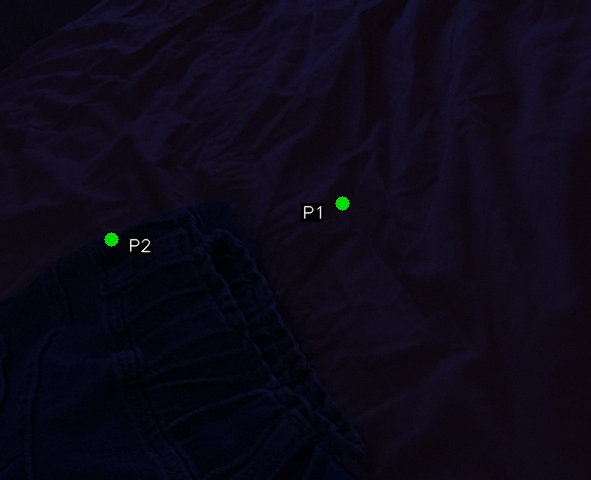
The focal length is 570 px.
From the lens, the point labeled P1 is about thirteen inches away.
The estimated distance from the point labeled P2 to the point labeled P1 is five inches.
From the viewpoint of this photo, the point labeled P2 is twelve inches away.
